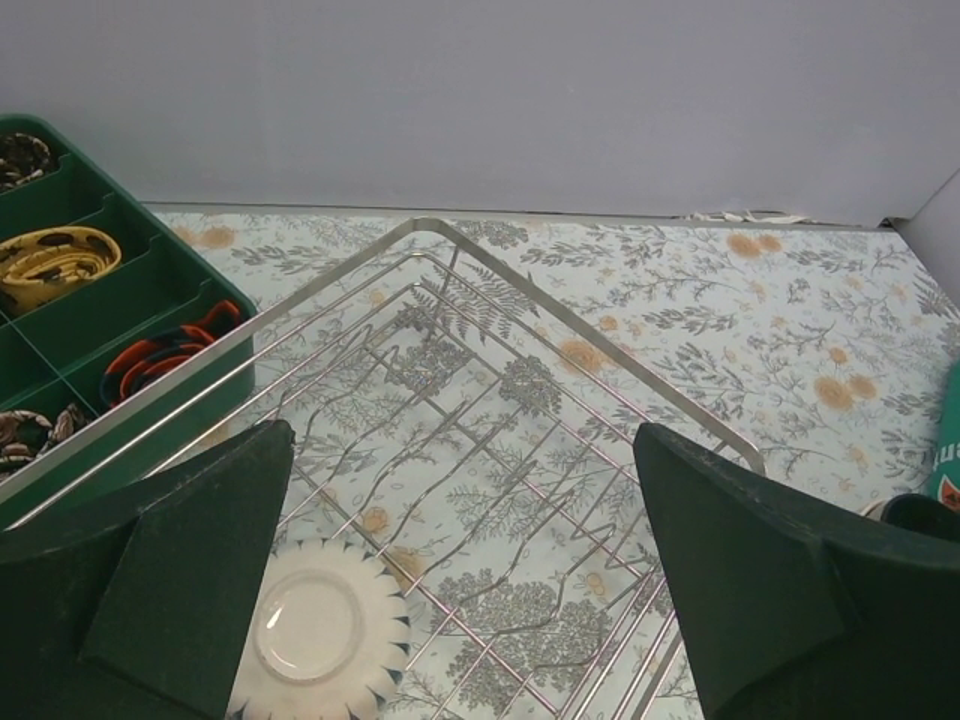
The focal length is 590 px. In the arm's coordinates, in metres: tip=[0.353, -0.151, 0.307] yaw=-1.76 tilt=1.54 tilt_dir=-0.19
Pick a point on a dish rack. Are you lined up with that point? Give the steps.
Dish rack: pixel (465, 419)
Spot straight below the gripper: (384, 634)
Error right in the image ≈ 0.055 m
Error up in the image ≈ 0.184 m
Image right, in the arm's axes = (cos(yaw), sin(yaw)) = (cos(-1.76), sin(-1.76)) = (-0.188, -0.982)
Image up, in the arm's axes = (-sin(yaw), cos(yaw)) = (0.982, -0.188)
Move = error right · image right + error up · image up = 0.055 · (-0.188, -0.982) + 0.184 · (0.982, -0.188) = (0.170, -0.089) m
Target = tip + move = (0.353, -0.151) + (0.170, -0.089) = (0.523, -0.240) m
Length of the move = √(0.170² + (-0.089)²) = 0.192 m
Lined up (within 0.02 m)? 0.192 ≥ 0.02, so no
